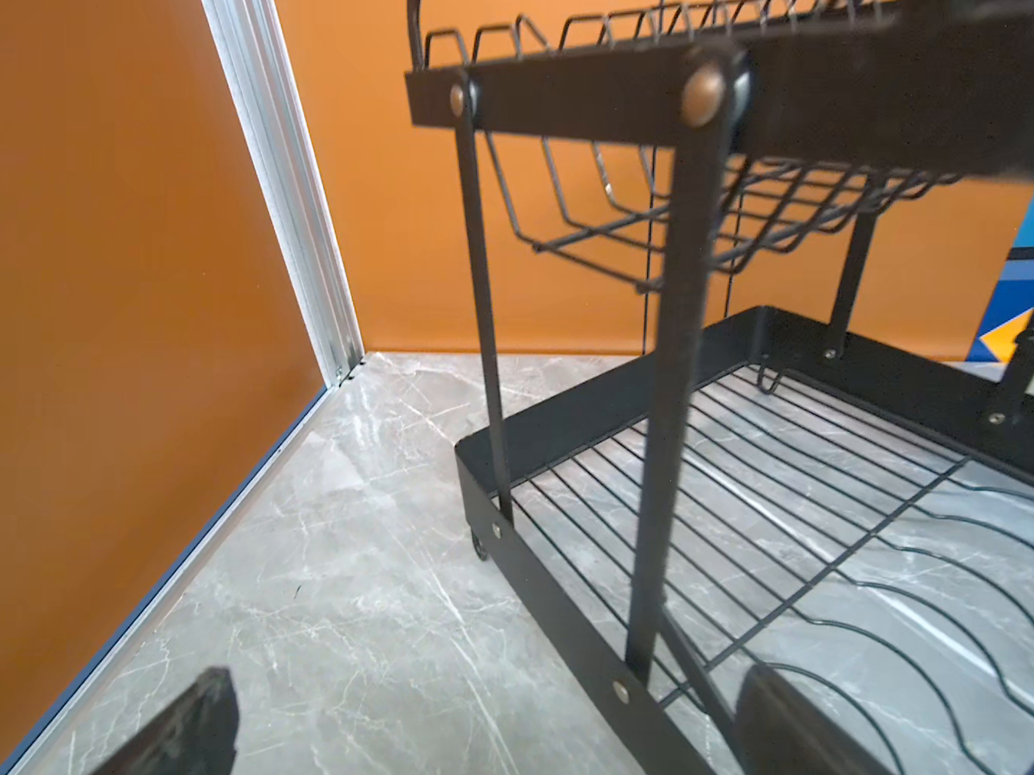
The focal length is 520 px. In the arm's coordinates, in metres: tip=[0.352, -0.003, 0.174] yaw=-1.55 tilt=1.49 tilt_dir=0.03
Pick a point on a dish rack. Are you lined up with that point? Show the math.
Dish rack: at (889, 102)
Going straight down, the gripper lands: below the picture
Gap right in the picture ≈ 0.067 m
Gap up in the picture ≈ 0.030 m
Picture right, in the arm's axes = (cos(yaw), sin(yaw)) = (cos(-1.55), sin(-1.55)) = (0.021, -1.000)
Picture up, in the arm's axes = (-sin(yaw), cos(yaw)) = (1.000, 0.021)
Move = gap right · picture right + gap up · picture up = 0.067 · (0.021, -1.000) + 0.030 · (1.000, 0.021) = (0.031, -0.066) m
New position = tip + move = (0.352, -0.003) + (0.031, -0.066) = (0.383, -0.069) m
Distance to move = √(0.031² + (-0.066)²) = 0.073 m
Lined up (within 0.02 m)? 0.073 ≥ 0.02, so no
